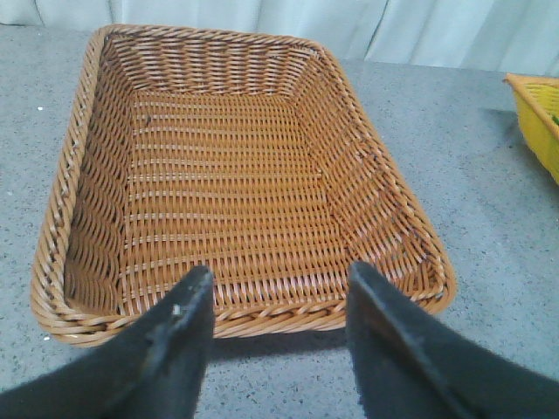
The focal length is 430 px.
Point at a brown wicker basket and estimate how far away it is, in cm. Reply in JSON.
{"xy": [79, 289], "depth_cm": 23.4}
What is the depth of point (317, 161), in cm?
40.4
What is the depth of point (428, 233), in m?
0.291
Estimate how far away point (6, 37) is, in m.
0.484
